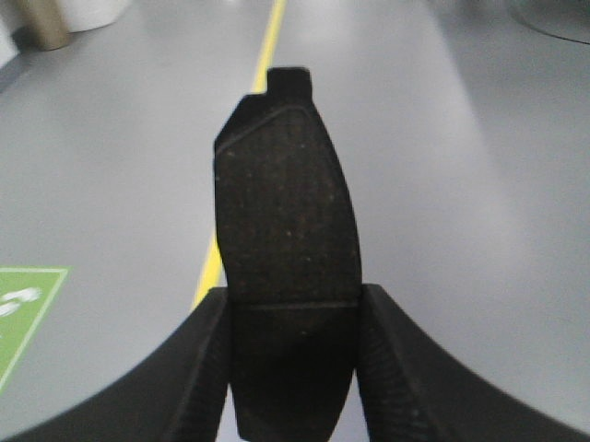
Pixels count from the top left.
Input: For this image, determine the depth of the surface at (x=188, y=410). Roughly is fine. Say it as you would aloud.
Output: eight centimetres
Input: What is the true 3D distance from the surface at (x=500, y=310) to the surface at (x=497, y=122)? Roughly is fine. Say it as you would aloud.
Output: ninety-nine centimetres
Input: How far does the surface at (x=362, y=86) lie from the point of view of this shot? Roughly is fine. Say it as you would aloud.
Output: two hundred twenty-eight centimetres
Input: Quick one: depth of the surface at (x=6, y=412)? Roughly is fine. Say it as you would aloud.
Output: one hundred seventeen centimetres
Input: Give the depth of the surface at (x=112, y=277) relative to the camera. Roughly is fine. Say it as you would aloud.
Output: one hundred forty-eight centimetres
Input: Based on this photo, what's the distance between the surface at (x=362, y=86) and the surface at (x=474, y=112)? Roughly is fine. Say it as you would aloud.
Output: fifty-five centimetres
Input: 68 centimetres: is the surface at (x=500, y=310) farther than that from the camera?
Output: yes
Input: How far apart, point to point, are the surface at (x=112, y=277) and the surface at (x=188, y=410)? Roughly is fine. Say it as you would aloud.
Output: one hundred fifty-two centimetres
